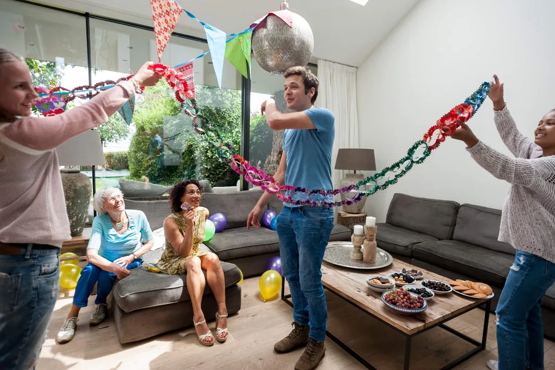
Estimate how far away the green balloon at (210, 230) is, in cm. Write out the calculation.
Edge pixels: (209, 219), (207, 242)
Real size ≈ 22.8 cm
Size in the image = √((209 - 207)² + (242 - 219)²) = 23 px
Focal length ≈ 310 px
Distance = focal length × real size / size in the image = 310 × 22.8 / 23 = 307.3 cm
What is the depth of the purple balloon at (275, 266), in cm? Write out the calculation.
Edge pixels: (279, 256), (279, 274)
Real size ≈ 17.5 cm
Size in the image = 274 - 256 = 18 px
Distance = focal length × real size / size in the image = 310 × 17.5 / 18 = 301.4 cm
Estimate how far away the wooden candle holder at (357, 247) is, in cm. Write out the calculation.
Edge pixels: (358, 235), (356, 260)
Real size ≈ 20.8 cm
Size in the image = √((358 - 356)² + (260 - 235)²) = 25 px
Distance = focal length × real size / size in the image = 310 × 20.8 / 25 = 257.9 cm
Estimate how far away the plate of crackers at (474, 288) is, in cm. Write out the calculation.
Edge pixels: (450, 285), (493, 292)
Real size ≈ 29.3 cm
Size in the image = √((493 - 450)² + (292 - 285)²) = 44 px
Distance = focal length × real size / size in the image = 310 × 29.3 / 44 = 206.4 cm
